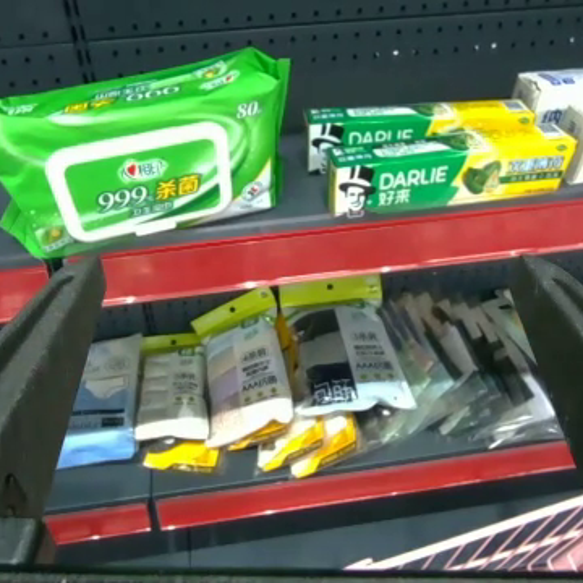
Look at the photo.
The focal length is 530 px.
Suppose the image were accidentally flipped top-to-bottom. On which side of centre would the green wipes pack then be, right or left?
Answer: left
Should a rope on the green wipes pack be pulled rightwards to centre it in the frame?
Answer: yes
